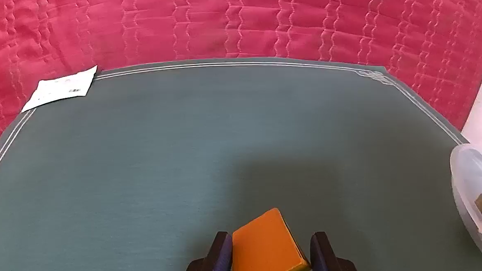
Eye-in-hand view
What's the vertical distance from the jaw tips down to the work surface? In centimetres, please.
4.7 cm.

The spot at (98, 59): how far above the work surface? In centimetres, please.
2.6 cm.

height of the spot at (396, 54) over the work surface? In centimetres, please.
5.0 cm.

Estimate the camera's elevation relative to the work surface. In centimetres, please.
16.1 cm.

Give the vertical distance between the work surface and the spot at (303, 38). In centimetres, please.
4.8 cm.

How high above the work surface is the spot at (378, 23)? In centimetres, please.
11.5 cm.

